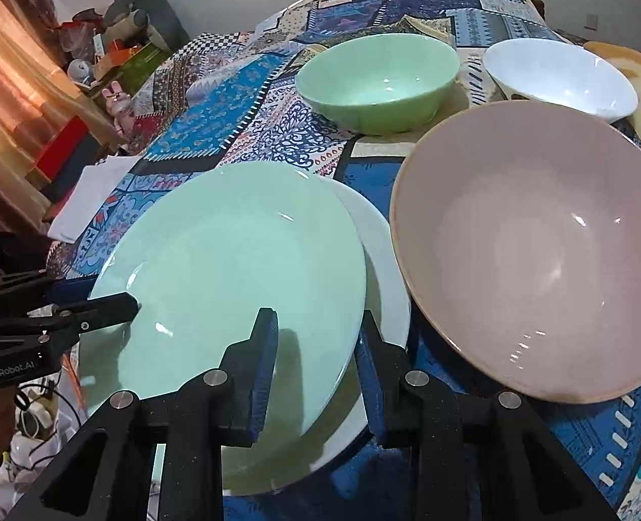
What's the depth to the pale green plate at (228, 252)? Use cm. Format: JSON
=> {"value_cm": 16.5}
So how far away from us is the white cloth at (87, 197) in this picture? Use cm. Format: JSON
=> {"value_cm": 67.1}
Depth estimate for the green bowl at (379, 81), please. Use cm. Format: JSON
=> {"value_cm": 27.2}
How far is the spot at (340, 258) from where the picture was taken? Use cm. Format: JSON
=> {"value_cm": 12.7}
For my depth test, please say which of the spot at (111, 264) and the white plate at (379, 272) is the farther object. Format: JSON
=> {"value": "spot at (111, 264)"}
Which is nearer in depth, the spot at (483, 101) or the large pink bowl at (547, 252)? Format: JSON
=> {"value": "large pink bowl at (547, 252)"}
